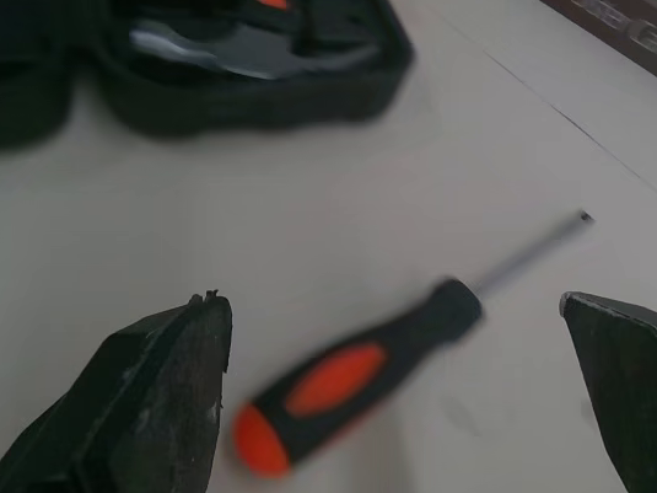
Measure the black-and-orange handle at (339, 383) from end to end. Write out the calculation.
Physical size ≈ 9.0 cm
Edge pixels: (241, 456), (468, 290)
Size in the image = √((468 − 241)² + (456 − 290)²) = 281 px
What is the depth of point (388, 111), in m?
0.25
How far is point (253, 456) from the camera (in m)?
0.12
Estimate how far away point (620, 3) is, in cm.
34.5
